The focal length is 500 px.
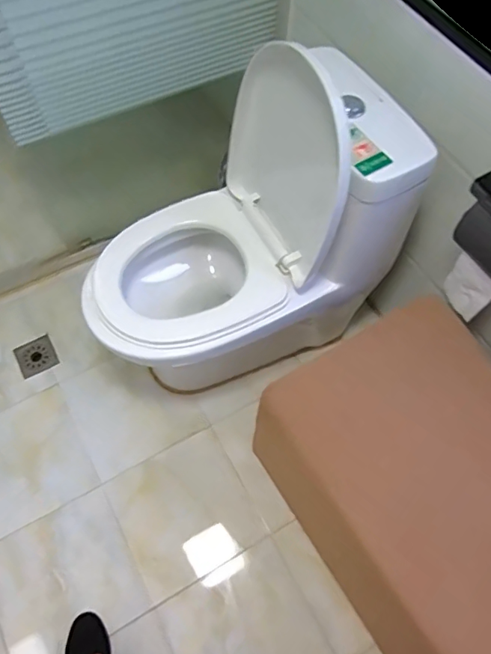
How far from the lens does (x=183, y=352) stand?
39.93 inches

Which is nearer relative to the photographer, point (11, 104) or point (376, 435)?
point (11, 104)

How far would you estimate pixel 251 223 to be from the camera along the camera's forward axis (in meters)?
1.091

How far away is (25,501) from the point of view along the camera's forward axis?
3.964 ft

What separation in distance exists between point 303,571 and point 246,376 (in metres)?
0.491

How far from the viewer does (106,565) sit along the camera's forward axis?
3.746 feet

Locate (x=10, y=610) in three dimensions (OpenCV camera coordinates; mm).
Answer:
(-505, 609, 1082)

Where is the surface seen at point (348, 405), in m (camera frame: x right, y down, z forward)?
(0.253, 0.194, 1.229)

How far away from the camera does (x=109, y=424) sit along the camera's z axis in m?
1.293

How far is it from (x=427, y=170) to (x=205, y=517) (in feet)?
2.953

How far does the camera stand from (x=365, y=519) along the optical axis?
1.191 m

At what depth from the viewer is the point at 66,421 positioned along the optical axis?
130.1cm

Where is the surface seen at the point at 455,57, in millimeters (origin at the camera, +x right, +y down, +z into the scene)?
(431, -553, 1024)

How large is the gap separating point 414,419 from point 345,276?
401 millimetres

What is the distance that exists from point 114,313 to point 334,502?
0.691 m

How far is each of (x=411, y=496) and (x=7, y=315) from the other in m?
1.176

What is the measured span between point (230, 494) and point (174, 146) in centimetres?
114.7

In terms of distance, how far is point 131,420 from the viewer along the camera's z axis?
1.297 metres

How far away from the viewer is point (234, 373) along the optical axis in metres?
1.345

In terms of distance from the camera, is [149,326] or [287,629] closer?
[149,326]
